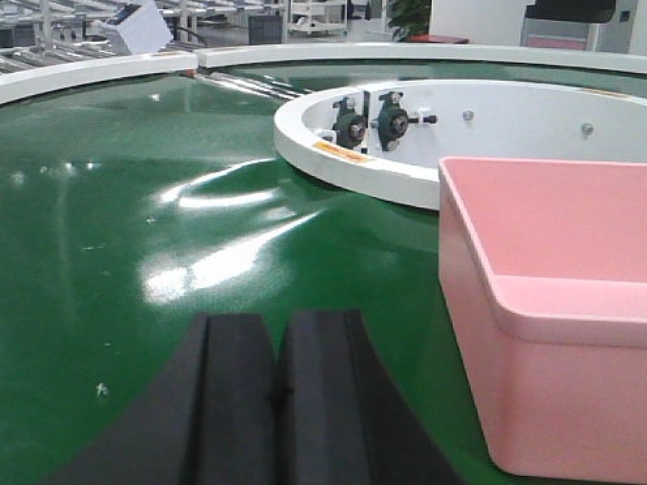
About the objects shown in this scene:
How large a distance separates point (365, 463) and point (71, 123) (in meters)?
0.958

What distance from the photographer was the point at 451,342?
448 mm

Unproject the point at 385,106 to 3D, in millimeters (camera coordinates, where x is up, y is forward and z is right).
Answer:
(235, 1103, 107)

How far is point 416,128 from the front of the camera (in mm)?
1147

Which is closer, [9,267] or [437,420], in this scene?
[437,420]

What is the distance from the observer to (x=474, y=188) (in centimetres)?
51.5

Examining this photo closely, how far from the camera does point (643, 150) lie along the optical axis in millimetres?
1001

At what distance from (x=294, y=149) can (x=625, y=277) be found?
0.378 meters

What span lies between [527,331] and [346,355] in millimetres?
215

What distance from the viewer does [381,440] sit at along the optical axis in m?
0.089

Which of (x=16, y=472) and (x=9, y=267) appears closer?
(x=16, y=472)

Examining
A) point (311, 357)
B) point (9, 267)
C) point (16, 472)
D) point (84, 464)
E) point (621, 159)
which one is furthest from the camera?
point (621, 159)

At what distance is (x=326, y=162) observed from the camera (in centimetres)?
70.9

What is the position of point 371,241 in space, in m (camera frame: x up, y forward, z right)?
(0.001, 0.593, 0.044)

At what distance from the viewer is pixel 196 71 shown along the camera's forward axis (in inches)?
53.99

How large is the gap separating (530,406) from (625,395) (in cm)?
4.1

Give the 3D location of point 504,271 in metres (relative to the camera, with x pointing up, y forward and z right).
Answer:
(-0.023, 0.538, 0.145)

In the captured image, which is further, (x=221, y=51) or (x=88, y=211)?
(x=221, y=51)

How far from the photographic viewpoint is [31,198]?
65.1cm

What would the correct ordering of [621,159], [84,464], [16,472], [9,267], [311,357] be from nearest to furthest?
[84,464] < [311,357] < [16,472] < [9,267] < [621,159]

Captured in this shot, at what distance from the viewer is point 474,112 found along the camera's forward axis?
46.05 inches

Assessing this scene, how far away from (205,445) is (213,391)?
1.2 cm

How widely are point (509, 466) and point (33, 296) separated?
0.342 meters
